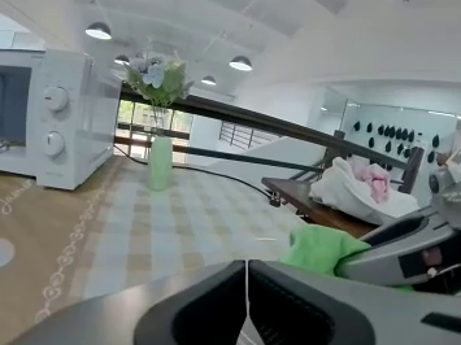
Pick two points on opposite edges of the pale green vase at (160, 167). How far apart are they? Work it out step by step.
Physical size ≈ 12.2 cm
Edge pixels: (160, 136), (160, 190)
Apparent size = 190 − 136 = 54 px
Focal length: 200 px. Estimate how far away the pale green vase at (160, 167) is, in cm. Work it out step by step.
Depth = focal length × physical size ÷ apparent size = 200 × 12.2 ÷ 54 = 45.2 cm
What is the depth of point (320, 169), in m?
1.26
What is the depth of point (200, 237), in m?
0.30
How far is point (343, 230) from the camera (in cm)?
50.8
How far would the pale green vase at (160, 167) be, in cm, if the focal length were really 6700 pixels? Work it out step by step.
Depth = focal length × physical size ÷ apparent size = 6700 × 12.2 ÷ 54 = 1513.7 cm
